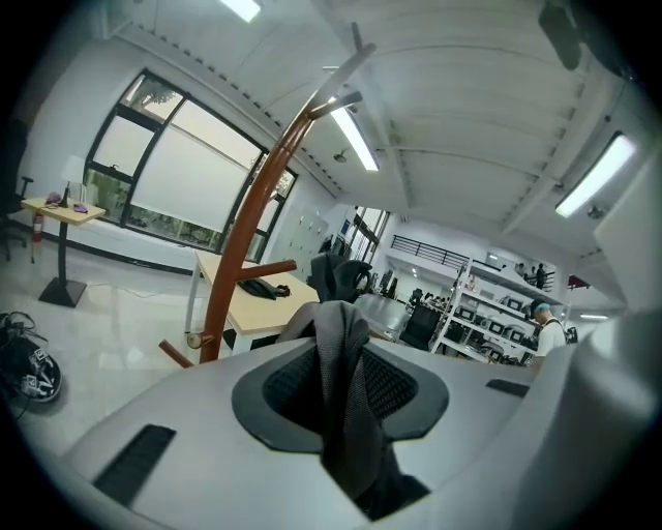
Between the grey strap located at (340, 362) and point (448, 195), which is at greater depth? point (448, 195)
Give the depth of point (357, 149) relative to the camera. A rough figure will do. 5 ft
Looking at this photo, what's the depth of point (334, 173)? A rough figure will do. 10 ft
Can you tell if point (398, 228) is closer to the camera than point (303, 181)? True or false? false
